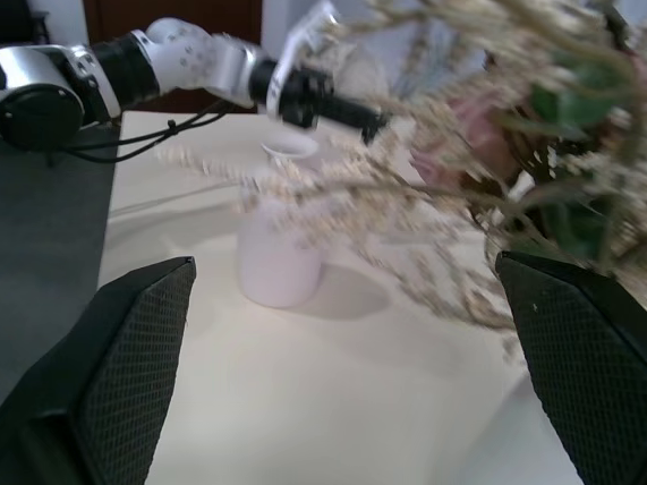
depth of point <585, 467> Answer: roughly 0.073m
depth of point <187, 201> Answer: roughly 0.506m
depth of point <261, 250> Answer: roughly 0.361m
